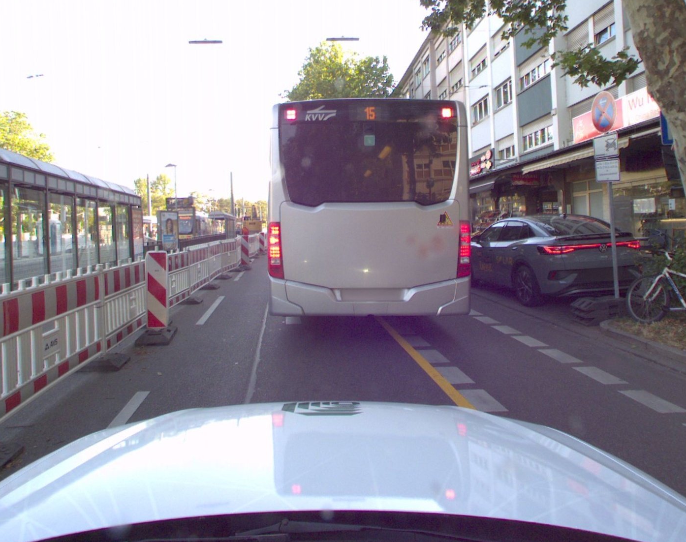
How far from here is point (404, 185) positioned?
19.0 ft

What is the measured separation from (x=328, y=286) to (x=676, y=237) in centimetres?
473

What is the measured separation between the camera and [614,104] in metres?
6.58

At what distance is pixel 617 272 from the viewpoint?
797 cm

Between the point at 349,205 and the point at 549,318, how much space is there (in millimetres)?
3955

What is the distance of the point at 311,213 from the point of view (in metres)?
5.79

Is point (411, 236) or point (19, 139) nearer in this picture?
point (411, 236)

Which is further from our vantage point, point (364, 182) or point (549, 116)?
point (549, 116)

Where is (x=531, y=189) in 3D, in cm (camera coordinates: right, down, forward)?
(854, -375, 2210)

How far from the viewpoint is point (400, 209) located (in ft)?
19.0

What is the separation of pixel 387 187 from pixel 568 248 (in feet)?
12.7

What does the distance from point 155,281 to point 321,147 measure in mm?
2906

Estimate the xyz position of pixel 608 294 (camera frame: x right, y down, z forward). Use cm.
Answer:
(397, 31, 750)

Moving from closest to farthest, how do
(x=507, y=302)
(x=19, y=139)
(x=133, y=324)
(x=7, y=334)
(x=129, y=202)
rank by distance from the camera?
(x=7, y=334) < (x=133, y=324) < (x=507, y=302) < (x=129, y=202) < (x=19, y=139)

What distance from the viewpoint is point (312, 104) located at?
567cm

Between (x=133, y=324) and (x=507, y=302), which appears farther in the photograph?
(x=507, y=302)

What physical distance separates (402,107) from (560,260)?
3.97 metres

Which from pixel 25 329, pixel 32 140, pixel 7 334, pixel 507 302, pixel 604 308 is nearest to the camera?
pixel 7 334

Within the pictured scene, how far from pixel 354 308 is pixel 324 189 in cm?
147

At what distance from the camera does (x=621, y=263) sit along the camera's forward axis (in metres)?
7.98

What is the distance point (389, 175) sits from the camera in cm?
577

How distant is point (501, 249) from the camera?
9.58 metres

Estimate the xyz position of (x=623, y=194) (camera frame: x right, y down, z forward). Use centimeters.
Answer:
(937, -260, 1645)
